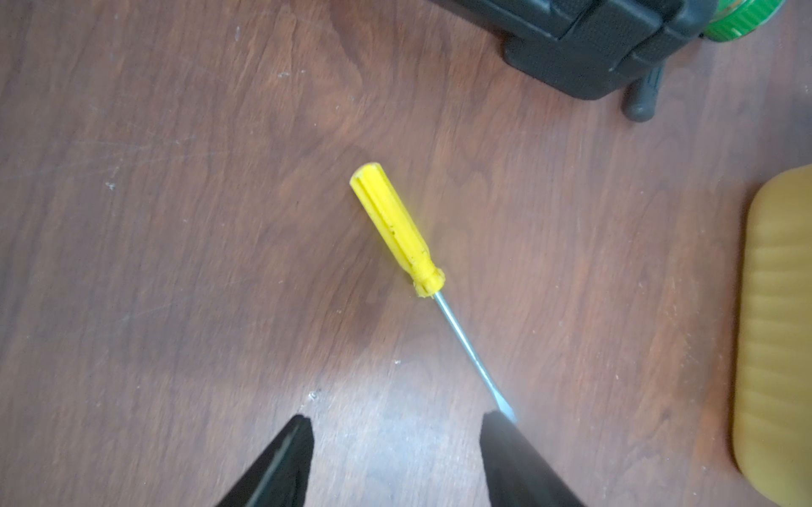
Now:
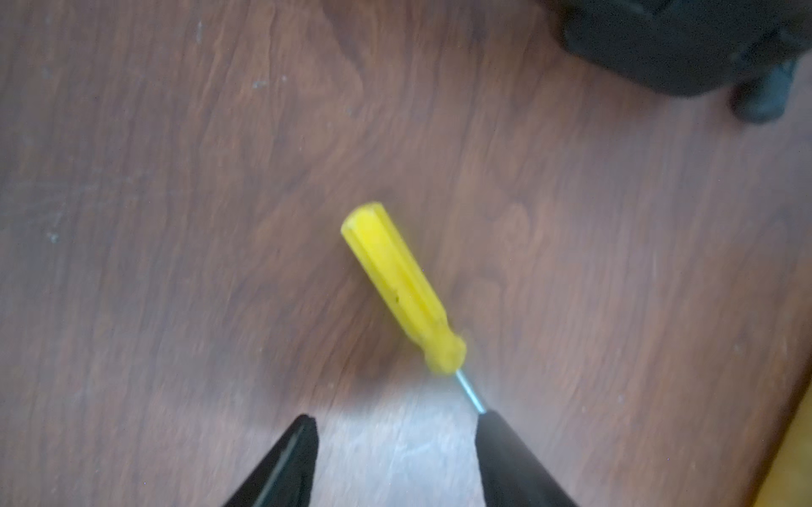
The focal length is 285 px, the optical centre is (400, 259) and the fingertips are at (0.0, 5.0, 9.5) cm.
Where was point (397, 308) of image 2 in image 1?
[392, 241]
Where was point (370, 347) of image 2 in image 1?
[370, 280]
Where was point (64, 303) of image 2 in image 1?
[116, 241]
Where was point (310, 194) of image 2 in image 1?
[322, 159]
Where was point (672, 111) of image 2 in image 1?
[583, 111]
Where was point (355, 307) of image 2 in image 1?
[358, 247]
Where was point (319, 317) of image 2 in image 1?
[329, 255]
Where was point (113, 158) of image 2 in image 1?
[164, 125]
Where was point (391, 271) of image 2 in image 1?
[389, 211]
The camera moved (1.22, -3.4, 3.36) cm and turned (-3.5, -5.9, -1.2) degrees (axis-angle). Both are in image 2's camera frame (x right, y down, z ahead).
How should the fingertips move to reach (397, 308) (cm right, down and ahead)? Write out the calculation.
Same point in image 1: (392, 241)
Lens distortion: small
Corrected for the turn = (392, 241) rotated by (3.5, 5.9, 1.2) degrees = (422, 223)
Parallax in y = 223 - 308 = -85 px
Pixels from centre = 223 - 259 = -36 px
Depth = (focal length · move down - pixels from centre · move ahead) / parallax = (285 · (-3.4) - (-36) · 3.36) / (-85) = (-969 - (-120.96)) / (-85) = -848.04 / (-85) = 10.0 cm
Right of the camera = (x - centre x) · depth / focal length = (397 - 400) · 10.0 / 285 = -0.1 cm
Down from the camera = (y - centre y) · depth / focal length = (308 - 259) · 10.0 / 285 = 1.7 cm
From the fingertips = (right, down, depth) - fingertips = (-0.1, 1.7, 10.0) - (0.0, 5.0, 9.5) = (-0.1, -3.3, 0.5) cm
Between the fingers? no
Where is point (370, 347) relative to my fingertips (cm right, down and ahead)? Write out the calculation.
Same point in image 1: (370, 280)
Lens distortion: small
Corrected for the turn = (370, 280) rotated by (3.5, 5.9, 1.2) degrees = (399, 262)
Parallax in y = 262 - 347 = -85 px
Pixels from centre = 262 - 259 = 3 px
Depth = (focal length · move down - pixels from centre · move ahead) / parallax = (285 · (-3.4) - 3 · 3.36) / (-85) = (-969 - 10.08) / (-85) = -979.08 / (-85) = 11.5 cm
Right of the camera ≈ -1.2 cm
Down from the camera ≈ 3.3 cm
From the fingertips = (right, down, depth) - fingertips = (-1.2, 3.3, 11.5) - (0.0, 5.0, 9.5) = (-1.2, -1.7, 2.0) cm
Between the fingers? no
